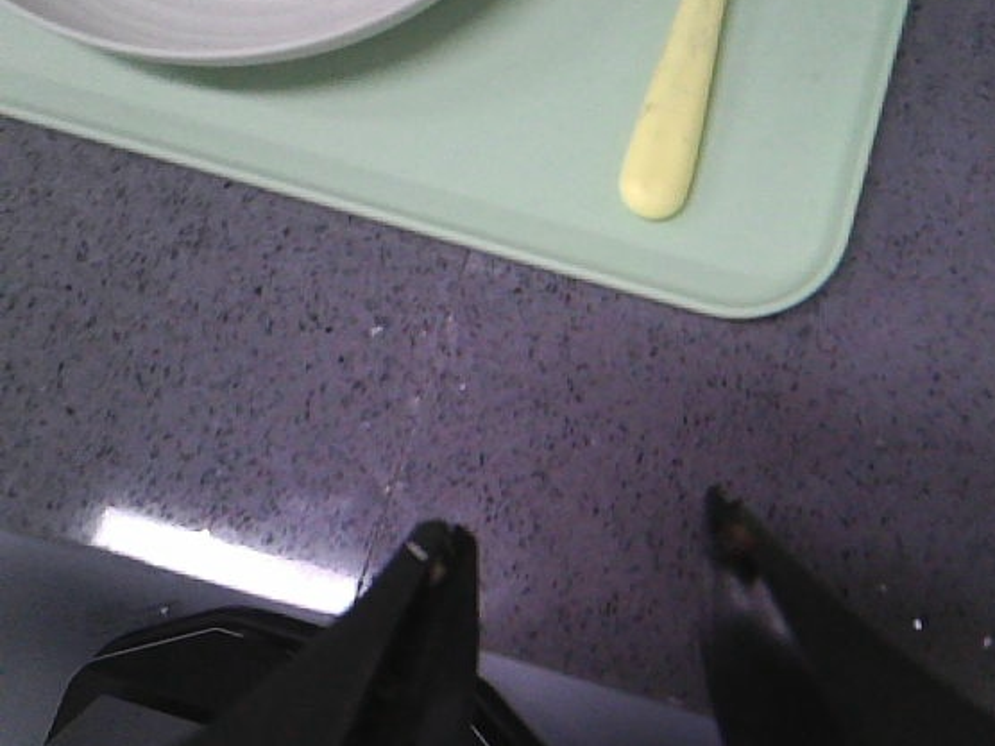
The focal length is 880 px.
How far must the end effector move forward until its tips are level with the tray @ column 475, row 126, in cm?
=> 19.5
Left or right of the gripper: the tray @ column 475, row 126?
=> left
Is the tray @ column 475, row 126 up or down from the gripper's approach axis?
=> up
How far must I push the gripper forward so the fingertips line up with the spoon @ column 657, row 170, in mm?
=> 178
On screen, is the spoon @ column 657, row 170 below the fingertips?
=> no
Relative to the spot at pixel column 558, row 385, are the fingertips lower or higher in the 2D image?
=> lower
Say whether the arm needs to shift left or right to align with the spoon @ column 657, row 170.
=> right
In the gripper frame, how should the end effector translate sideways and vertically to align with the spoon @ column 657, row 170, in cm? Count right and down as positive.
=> (2.4, -2.3)
